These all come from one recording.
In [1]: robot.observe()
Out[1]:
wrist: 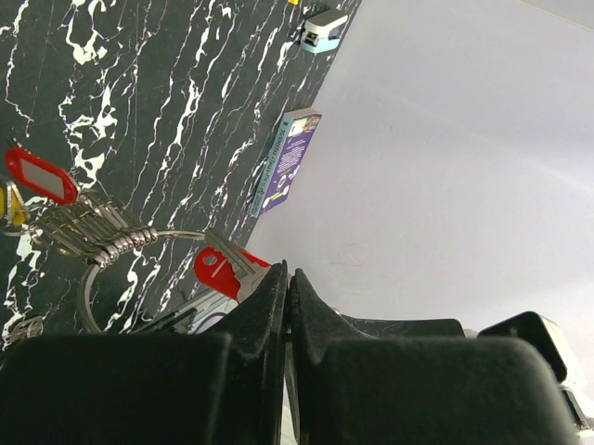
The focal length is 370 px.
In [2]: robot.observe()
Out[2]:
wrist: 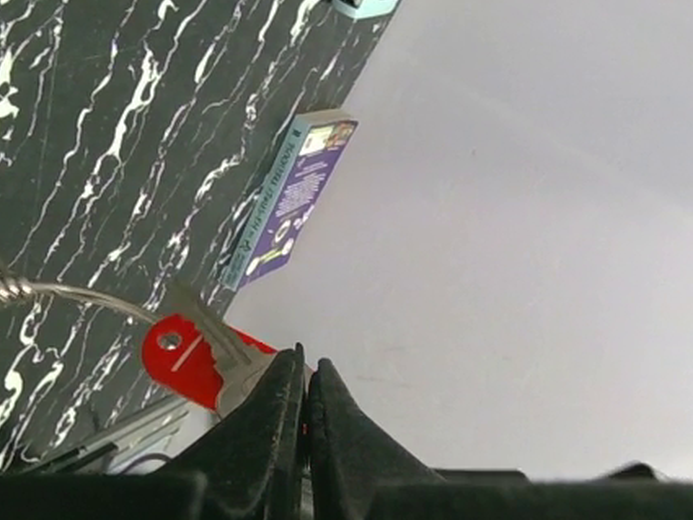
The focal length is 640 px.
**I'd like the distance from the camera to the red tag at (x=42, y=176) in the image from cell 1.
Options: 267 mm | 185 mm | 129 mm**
185 mm

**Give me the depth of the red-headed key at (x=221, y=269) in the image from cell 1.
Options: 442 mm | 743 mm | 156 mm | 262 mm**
156 mm

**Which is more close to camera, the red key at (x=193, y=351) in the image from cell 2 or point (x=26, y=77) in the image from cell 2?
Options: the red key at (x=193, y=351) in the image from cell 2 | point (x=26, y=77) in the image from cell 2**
the red key at (x=193, y=351) in the image from cell 2

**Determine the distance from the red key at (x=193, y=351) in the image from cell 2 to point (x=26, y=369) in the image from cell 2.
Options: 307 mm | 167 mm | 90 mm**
307 mm

